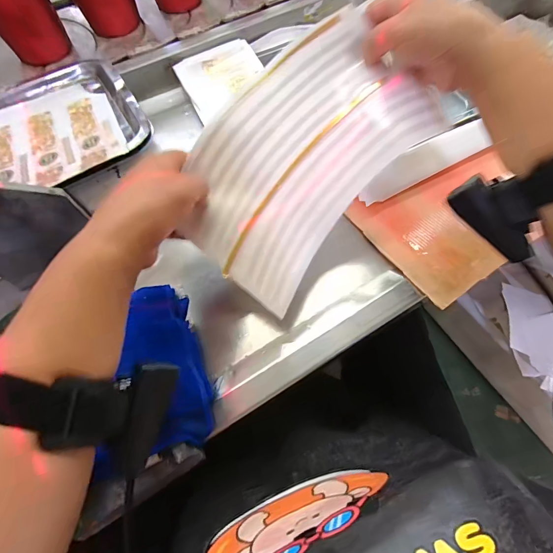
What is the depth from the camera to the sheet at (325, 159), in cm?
33.6
